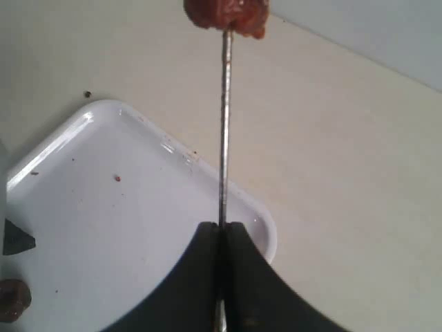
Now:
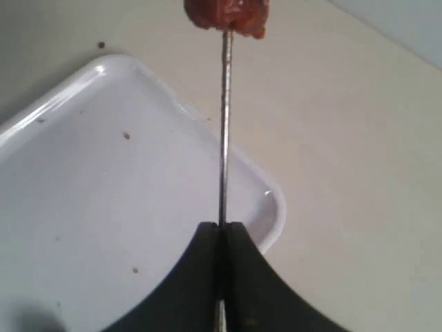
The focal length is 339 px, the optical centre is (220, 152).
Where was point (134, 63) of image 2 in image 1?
[120, 107]
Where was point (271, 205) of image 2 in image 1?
[262, 230]
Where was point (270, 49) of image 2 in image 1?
[247, 80]
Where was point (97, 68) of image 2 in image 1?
[85, 116]
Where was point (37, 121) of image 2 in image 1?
[31, 173]
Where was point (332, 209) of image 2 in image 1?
[322, 228]
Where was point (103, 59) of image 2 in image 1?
[90, 106]
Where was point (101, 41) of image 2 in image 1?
[88, 90]
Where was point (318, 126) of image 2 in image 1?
[300, 149]
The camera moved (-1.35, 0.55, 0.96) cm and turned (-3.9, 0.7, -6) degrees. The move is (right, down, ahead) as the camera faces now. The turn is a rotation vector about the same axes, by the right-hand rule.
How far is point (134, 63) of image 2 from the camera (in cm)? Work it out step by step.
In image 1: (120, 107)
Lens distortion: small
With the camera's turn undone = (120, 107) rotated by (3.9, -0.7, 6) degrees = (121, 72)
Shift in x = 121 - 134 = -13 px
Pixels from centre = 121 - 220 = -99 px
Depth = (focal length * move right - pixels from centre * move ahead) / shift = (339 * (-1.35) - (-99) * 0.96) / (-13) = (-457.65 - (-95.04)) / (-13) = -362.61 / (-13) = 27.9 cm
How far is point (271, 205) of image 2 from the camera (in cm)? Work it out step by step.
In image 1: (262, 230)
Lens distortion: small
With the camera's turn undone = (262, 230) rotated by (3.9, -0.7, 6) degrees = (250, 210)
Shift in x = 250 - 271 = -21 px
Pixels from centre = 250 - 220 = 30 px
Depth = (focal length * move right - pixels from centre * move ahead) / shift = (339 * (-1.35) - 30 * 0.96) / (-21) = (-457.65 - 28.8) / (-21) = -486.45 / (-21) = 23.2 cm
